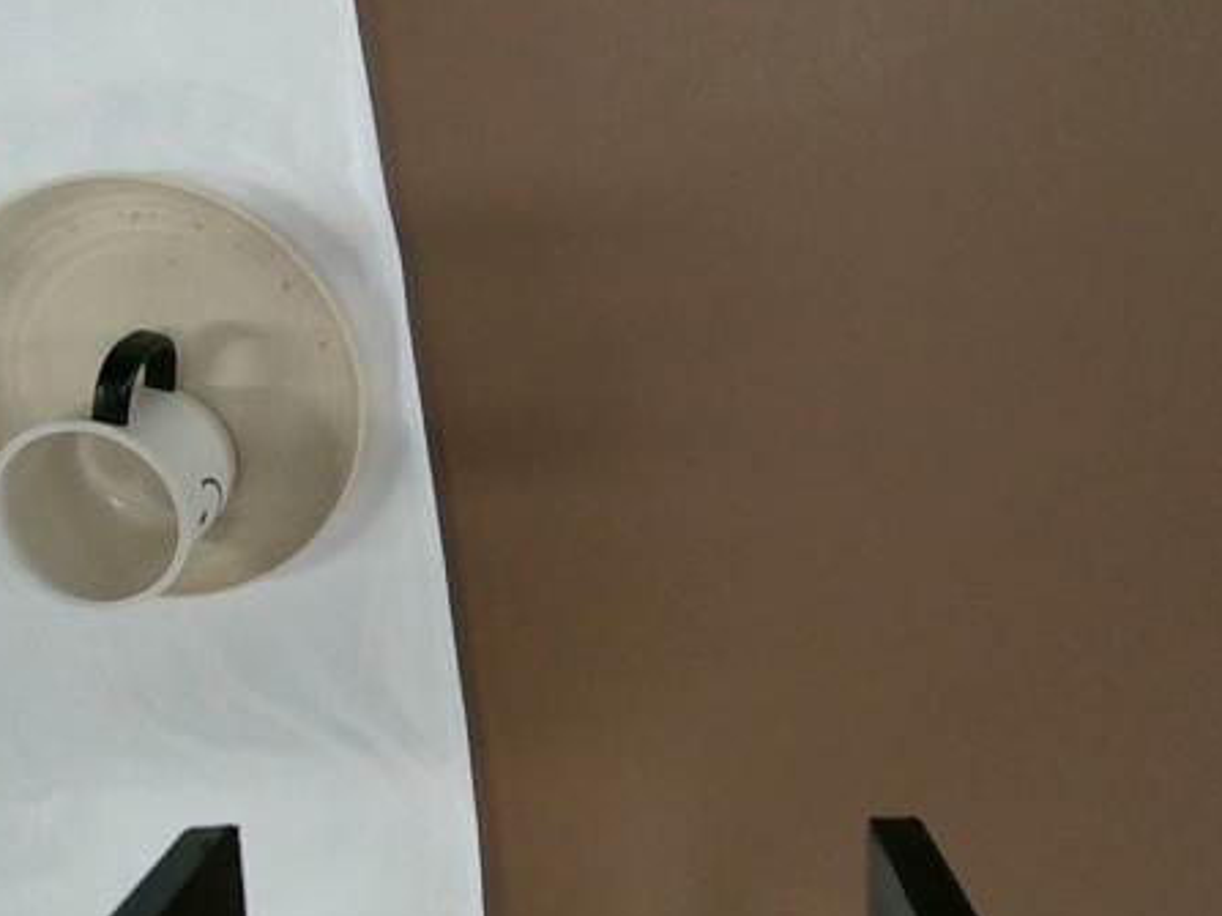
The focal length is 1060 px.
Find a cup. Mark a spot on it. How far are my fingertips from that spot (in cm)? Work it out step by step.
Where the fingertips would meet: pixel (557, 840), depth ≈ 16.4 cm
Cup: pixel (102, 504), depth ≈ 56.8 cm
Ahead = object depth - fingertip depth = 56.8 - 16.4 = 40.4 cm
Right of the fingertips ≈ -27.2 cm
Down from the fingertips ≈ -3.3 cm
Straight-line distance = √(ahead² + right² + down²) = √(40.4² + (-27.2)² + (-3.3)²) = 48.8 cm
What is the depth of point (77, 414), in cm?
56.9
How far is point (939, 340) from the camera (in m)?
0.563
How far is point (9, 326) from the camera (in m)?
0.554
